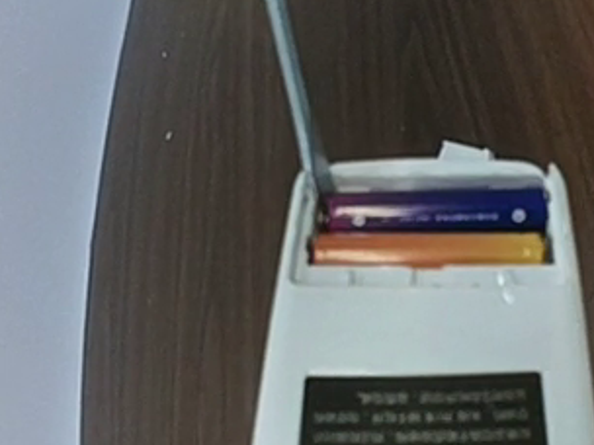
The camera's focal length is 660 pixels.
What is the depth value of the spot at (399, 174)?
129 millimetres.
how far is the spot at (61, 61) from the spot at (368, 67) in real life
501 millimetres.
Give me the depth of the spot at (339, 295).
111 millimetres.
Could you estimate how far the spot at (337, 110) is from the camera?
357 millimetres.
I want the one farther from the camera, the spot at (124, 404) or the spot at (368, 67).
The spot at (124, 404).
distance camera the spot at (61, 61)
722 millimetres.
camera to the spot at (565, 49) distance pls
243 millimetres.
